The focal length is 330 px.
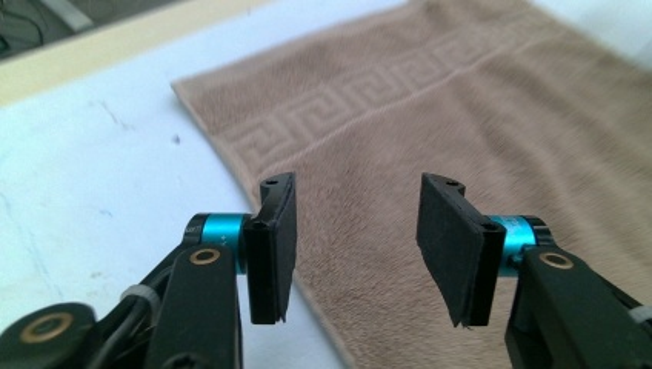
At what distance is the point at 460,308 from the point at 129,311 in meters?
0.069

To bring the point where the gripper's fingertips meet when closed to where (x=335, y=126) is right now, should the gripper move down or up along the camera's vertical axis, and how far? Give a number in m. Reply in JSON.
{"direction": "up", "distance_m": 0.047}

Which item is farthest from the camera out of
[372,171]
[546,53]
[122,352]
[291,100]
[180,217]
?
[546,53]

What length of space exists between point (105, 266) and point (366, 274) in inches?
5.19

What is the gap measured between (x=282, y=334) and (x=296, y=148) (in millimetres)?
110

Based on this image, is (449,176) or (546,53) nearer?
(449,176)

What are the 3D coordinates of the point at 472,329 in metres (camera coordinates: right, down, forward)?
(0.071, 0.071, 0.162)

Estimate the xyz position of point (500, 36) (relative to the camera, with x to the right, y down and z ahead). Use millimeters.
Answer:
(161, -138, 307)

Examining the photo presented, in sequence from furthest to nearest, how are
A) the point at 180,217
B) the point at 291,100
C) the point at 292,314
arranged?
the point at 291,100 > the point at 180,217 > the point at 292,314

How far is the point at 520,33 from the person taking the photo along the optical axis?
31.2cm

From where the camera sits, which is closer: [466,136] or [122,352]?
[122,352]

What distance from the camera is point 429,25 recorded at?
0.306 metres

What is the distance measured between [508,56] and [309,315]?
0.898ft

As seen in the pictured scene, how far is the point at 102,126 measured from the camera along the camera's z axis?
21.3cm

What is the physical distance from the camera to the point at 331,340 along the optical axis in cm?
15.5

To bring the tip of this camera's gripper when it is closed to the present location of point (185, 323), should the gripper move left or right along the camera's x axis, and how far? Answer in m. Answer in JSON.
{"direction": "left", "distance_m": 0.032}

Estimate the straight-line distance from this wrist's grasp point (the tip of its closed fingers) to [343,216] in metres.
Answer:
0.078

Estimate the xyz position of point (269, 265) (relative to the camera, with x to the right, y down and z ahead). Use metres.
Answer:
(-0.013, 0.018, 0.075)

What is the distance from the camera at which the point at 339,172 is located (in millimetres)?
206

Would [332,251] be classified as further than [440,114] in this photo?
No

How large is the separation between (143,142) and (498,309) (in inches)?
8.83

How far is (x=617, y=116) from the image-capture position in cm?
25.7

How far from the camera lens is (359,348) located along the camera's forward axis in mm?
154

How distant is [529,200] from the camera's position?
8.12 inches

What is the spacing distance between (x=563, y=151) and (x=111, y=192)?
0.292m

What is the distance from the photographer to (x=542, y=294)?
61 mm

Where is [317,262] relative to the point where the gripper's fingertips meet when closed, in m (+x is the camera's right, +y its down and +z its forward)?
(-0.014, 0.033, 0.061)
